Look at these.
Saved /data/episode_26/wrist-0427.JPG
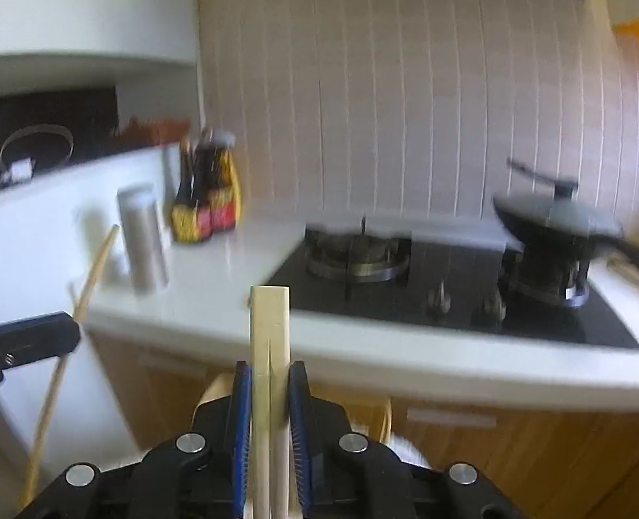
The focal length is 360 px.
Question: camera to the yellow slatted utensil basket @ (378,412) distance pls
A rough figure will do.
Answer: 32cm

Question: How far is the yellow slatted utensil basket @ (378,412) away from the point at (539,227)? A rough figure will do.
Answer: 45cm

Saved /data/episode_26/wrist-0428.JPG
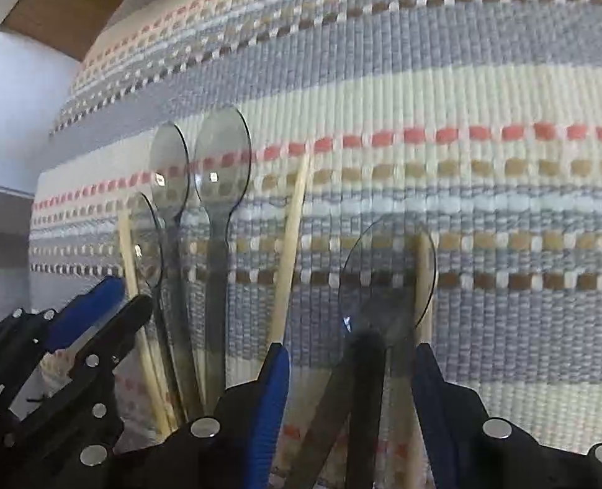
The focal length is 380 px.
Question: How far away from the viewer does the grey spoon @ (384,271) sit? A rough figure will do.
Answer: 14cm

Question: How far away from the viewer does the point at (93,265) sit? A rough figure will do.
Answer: 24cm

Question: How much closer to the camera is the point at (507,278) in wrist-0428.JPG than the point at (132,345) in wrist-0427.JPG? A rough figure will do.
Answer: 46cm

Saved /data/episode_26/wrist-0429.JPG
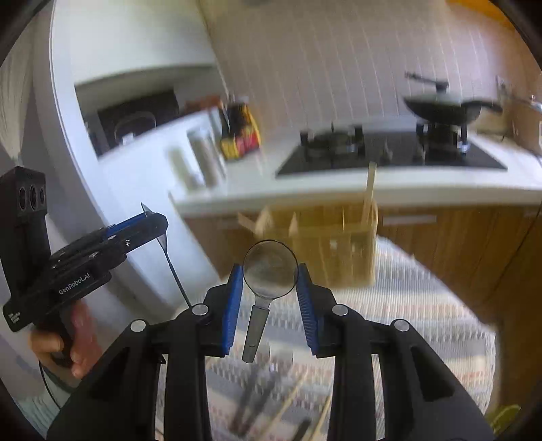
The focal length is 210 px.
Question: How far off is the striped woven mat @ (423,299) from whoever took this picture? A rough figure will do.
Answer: 26cm

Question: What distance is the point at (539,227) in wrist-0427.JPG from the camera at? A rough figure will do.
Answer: 55cm

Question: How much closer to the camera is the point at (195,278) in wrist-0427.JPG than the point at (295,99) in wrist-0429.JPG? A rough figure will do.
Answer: 17cm

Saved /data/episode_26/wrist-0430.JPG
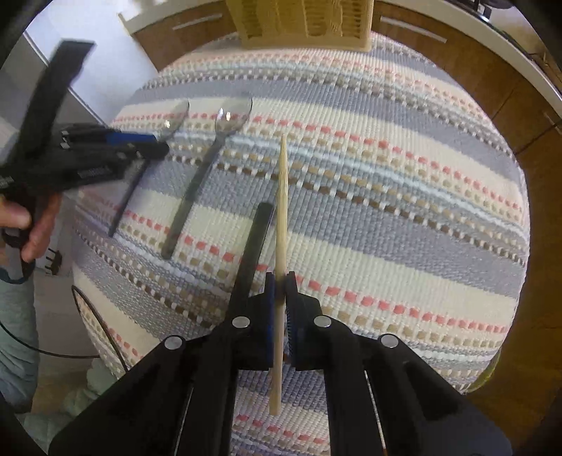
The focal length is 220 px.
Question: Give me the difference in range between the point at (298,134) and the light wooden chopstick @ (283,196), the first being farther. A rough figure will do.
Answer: 3cm

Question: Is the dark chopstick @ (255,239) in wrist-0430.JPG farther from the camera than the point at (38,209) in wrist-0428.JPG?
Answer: No

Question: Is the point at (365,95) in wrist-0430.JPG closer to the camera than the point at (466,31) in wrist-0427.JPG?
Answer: Yes

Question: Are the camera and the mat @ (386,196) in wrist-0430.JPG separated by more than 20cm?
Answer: No

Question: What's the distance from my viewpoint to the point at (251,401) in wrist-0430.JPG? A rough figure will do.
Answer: 13cm

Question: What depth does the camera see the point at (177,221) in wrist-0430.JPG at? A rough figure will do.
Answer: 17cm

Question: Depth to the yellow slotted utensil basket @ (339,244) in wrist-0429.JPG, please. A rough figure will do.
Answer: 29cm

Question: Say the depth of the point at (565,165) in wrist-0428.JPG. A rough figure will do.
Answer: 11cm

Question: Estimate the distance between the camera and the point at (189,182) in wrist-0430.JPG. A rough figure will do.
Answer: 18cm

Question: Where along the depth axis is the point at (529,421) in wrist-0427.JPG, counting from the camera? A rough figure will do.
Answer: 44cm

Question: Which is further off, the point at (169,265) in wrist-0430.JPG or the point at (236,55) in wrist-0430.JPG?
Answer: The point at (236,55) in wrist-0430.JPG

